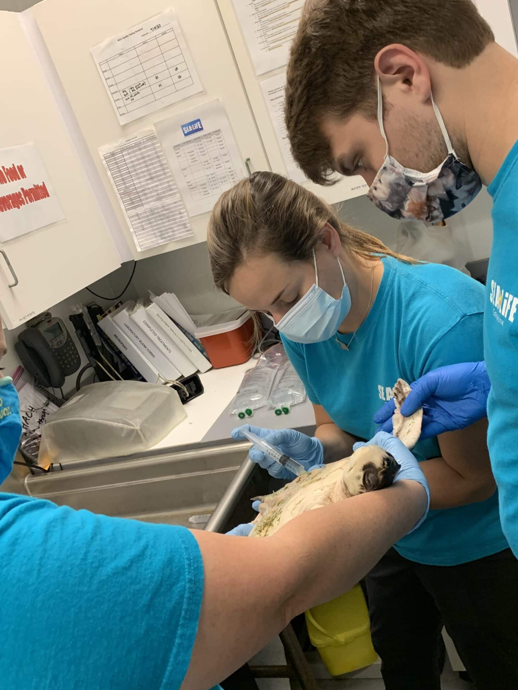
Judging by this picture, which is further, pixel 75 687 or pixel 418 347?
pixel 418 347

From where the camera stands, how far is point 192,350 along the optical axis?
2.54 m

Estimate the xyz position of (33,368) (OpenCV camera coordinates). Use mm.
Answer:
(-878, 91, 2272)

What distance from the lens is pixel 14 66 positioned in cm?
209

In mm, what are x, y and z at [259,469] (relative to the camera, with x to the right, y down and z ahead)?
(2, 374, 1710)

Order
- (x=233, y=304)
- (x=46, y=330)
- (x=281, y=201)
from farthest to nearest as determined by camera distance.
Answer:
(x=233, y=304) → (x=46, y=330) → (x=281, y=201)

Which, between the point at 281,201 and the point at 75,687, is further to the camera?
the point at 281,201

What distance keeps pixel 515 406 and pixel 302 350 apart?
721mm

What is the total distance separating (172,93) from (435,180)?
63.8 inches

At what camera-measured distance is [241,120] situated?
82.3 inches

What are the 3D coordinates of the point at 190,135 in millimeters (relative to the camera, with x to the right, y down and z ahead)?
(-255, -782, 2162)

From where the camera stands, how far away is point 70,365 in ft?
7.64

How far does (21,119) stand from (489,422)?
1.95 metres

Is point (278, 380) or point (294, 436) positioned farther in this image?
point (278, 380)

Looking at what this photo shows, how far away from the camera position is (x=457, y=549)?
1184 millimetres

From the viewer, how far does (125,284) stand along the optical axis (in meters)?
2.89

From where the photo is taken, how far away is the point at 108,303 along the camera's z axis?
2.85 meters

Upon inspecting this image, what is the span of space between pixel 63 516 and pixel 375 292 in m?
0.84

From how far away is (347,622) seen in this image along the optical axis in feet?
6.33

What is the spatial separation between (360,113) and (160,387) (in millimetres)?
1587

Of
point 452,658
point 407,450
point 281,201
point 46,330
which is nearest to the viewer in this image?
point 407,450

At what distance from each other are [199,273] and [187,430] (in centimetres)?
95

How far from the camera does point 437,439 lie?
3.88ft
